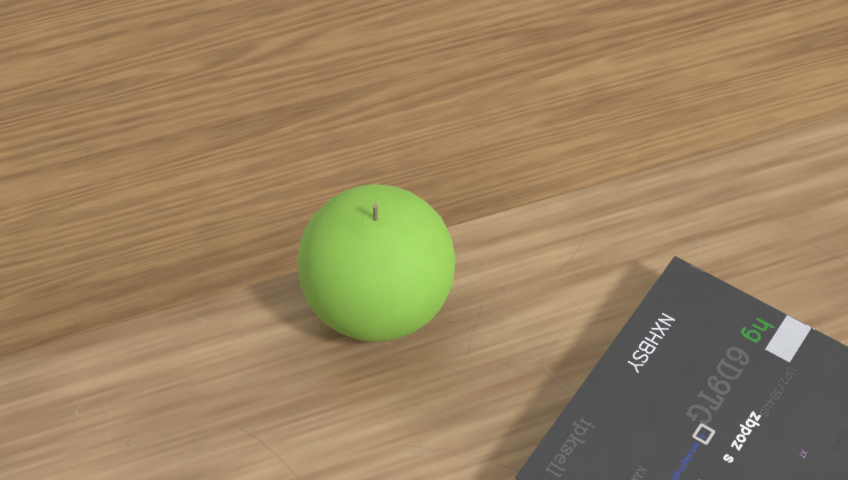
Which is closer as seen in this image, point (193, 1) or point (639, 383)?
point (639, 383)

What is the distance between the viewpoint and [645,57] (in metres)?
2.145

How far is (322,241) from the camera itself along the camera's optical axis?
0.710 meters

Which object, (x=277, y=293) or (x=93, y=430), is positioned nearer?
(x=93, y=430)

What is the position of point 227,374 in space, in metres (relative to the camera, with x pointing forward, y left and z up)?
(0.739, 0.098, -0.067)

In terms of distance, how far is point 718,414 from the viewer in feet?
2.290

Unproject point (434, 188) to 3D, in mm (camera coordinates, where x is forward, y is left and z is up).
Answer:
(1993, -14, 70)

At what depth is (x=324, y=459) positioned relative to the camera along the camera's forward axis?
2.335 ft

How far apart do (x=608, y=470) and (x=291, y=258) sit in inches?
49.99

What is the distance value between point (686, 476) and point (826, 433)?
0.072 meters

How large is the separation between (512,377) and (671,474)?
3.97 inches

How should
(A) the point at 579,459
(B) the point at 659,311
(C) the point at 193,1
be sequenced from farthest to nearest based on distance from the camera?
(C) the point at 193,1 > (B) the point at 659,311 > (A) the point at 579,459

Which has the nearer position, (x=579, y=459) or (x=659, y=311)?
(x=579, y=459)

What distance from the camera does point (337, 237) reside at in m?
0.706

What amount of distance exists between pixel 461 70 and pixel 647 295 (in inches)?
55.63

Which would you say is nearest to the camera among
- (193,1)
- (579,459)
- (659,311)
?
(579,459)

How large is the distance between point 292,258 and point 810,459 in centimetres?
128.7

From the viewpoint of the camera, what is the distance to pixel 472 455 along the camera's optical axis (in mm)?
714

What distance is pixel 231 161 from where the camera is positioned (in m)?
2.016

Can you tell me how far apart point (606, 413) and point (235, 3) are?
1.604m

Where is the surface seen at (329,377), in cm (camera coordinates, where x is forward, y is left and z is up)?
(73.9, 4.7, -6.9)

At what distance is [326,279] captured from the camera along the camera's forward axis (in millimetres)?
706

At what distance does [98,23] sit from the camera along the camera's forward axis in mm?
2169
